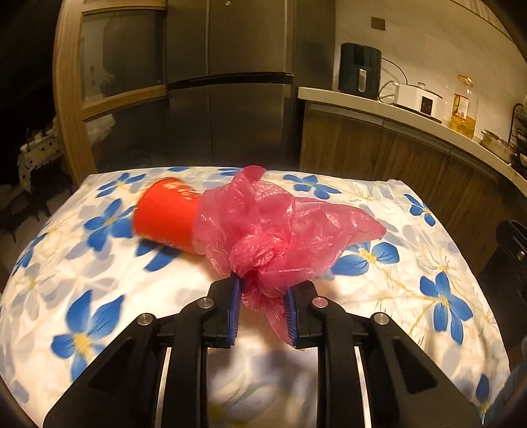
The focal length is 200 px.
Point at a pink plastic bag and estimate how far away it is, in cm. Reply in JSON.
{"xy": [277, 239], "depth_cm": 9.6}
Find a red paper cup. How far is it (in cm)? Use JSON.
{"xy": [167, 207], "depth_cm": 18.1}
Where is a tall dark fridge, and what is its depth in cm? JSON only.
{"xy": [240, 58], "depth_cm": 59.7}
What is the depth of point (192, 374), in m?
0.04
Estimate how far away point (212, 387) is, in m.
0.10
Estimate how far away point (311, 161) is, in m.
0.84
